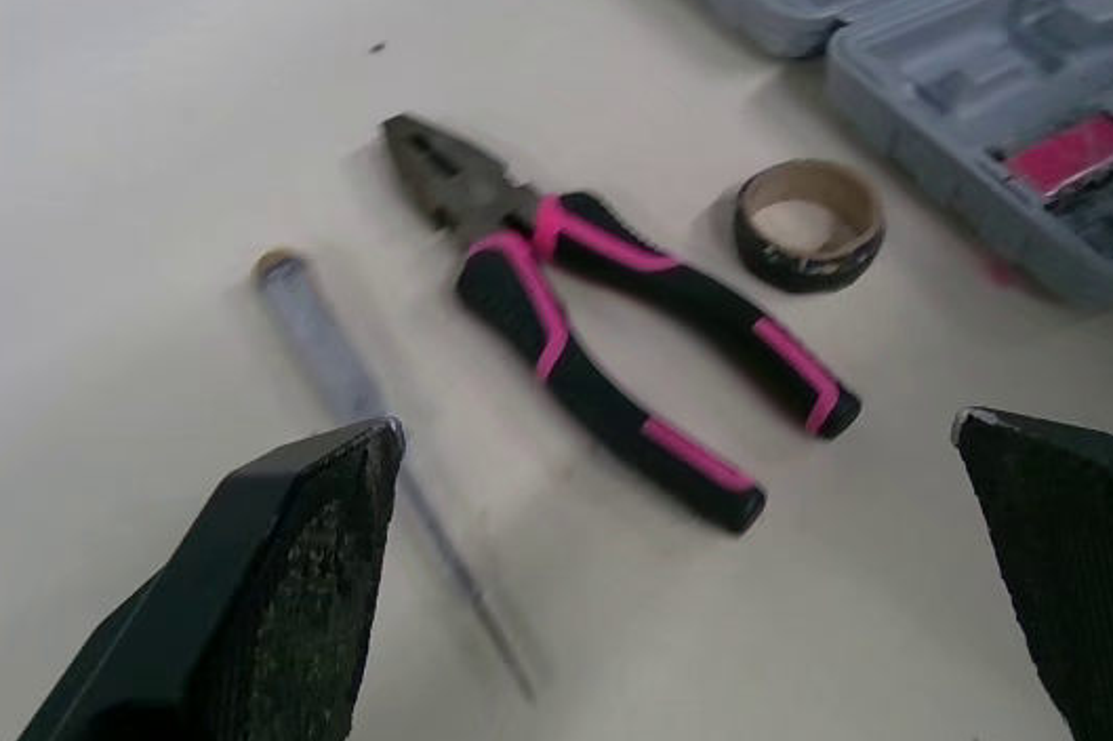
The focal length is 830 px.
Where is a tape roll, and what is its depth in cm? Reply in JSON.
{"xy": [830, 266], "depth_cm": 21.5}
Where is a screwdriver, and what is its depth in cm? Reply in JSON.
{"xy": [282, 276], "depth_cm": 21.1}
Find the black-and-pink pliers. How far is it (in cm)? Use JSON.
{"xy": [512, 228], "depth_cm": 21.8}
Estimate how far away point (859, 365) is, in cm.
21.2
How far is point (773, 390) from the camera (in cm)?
19.9
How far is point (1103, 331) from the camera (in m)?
0.221
